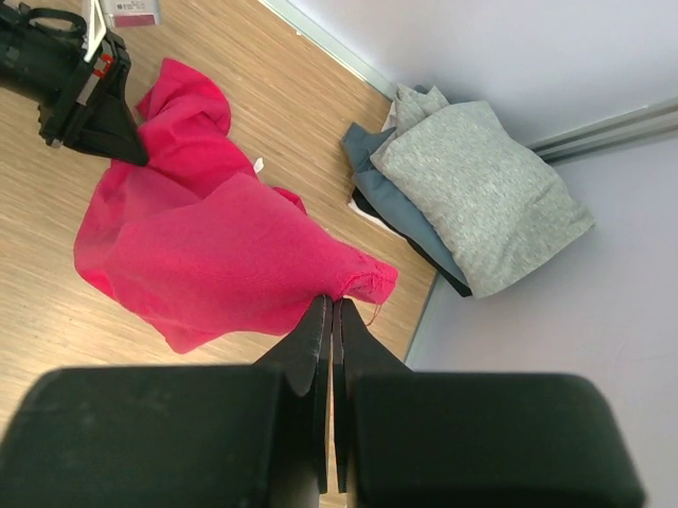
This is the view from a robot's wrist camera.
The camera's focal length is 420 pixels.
Camera-to-surface at <488, 46> range?
Options: 335 mm | 485 mm
485 mm
Q: distance between the surface at <377, 219> and the surface at <569, 22>?
Options: 296 mm | 89 mm | 162 mm | 541 mm
296 mm
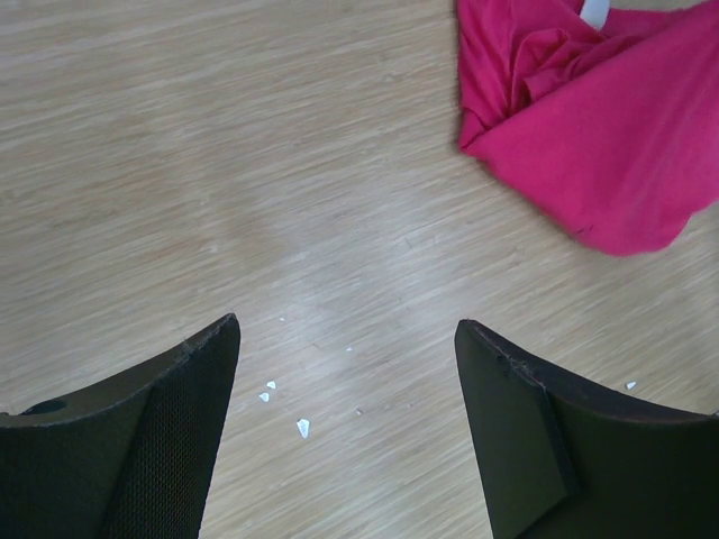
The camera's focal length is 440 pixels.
Camera-to-surface at <490, 454> range?
Options: 161 mm | 114 mm | 228 mm | 323 mm
114 mm
Q: distance between the surface at <699, 206> and the surface at <490, 454>?
Options: 706 mm | 427 mm | 258 mm | 1169 mm
427 mm
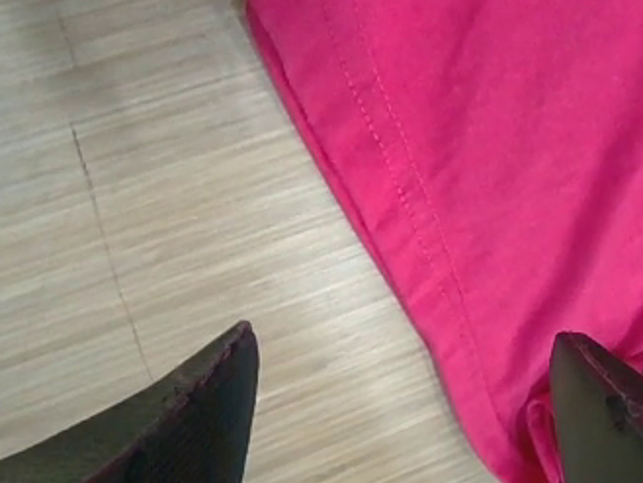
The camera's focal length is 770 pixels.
Camera-to-surface at <229, 190> range?
Options: 92 mm | 198 mm | 428 mm
198 mm
Q: distance between the surface at <321, 204> and the surface at <585, 42>?
Options: 130 mm | 54 mm | 83 mm
83 mm
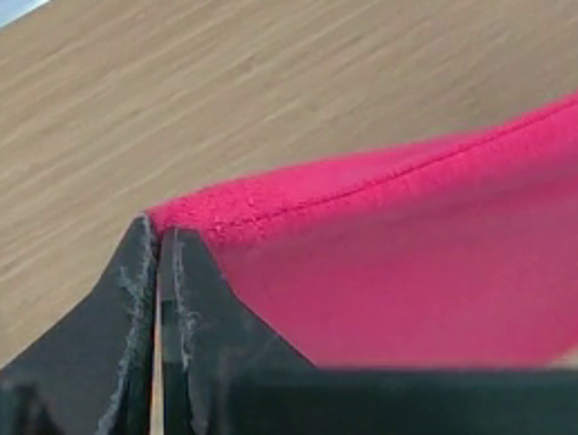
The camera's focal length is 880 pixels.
Camera-to-surface at <325, 205> range?
Options: 158 mm | 331 mm
158 mm
Q: distance between the surface at <28, 250> and the surface at <366, 404>?
Options: 669 mm | 1235 mm
669 mm
